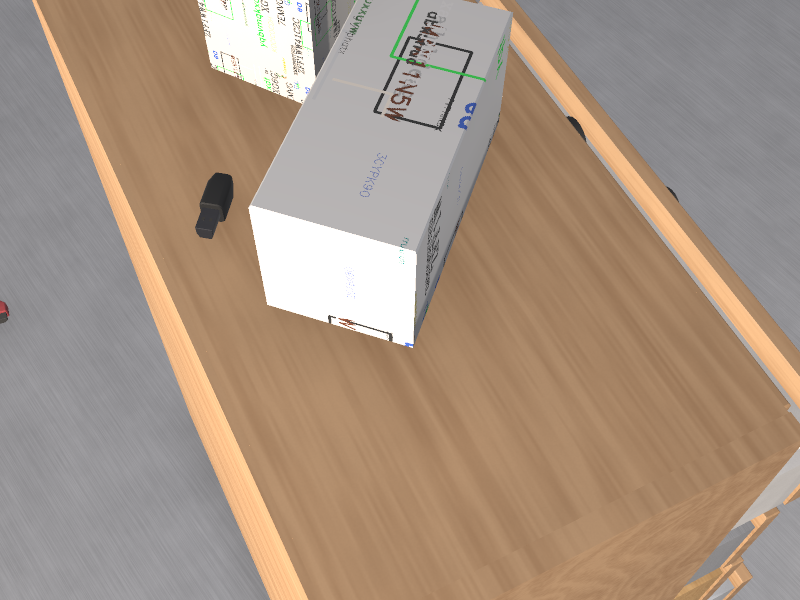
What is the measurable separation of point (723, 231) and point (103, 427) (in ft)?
2.469

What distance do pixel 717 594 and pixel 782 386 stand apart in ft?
1.201

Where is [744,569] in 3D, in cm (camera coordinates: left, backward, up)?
(-30.1, -89.4, -23.5)

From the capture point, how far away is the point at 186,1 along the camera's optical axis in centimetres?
55.4

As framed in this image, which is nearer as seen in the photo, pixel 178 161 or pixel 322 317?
pixel 322 317

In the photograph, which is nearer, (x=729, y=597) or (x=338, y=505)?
(x=338, y=505)

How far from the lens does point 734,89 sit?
4.450 ft

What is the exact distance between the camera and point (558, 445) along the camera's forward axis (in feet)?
1.369

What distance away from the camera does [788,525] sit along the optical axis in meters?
1.038

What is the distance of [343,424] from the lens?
421mm

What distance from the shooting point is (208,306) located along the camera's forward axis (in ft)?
1.480

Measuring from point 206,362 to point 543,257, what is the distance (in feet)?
0.518

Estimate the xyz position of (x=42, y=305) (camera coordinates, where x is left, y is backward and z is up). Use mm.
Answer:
(409, -1170, -6)

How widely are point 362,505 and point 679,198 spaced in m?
0.951

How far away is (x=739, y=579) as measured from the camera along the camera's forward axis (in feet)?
2.919

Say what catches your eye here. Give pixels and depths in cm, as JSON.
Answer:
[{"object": "plug", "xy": [214, 204], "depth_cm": 46.5}]

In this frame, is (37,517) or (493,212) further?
(37,517)

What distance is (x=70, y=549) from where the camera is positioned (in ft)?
3.343
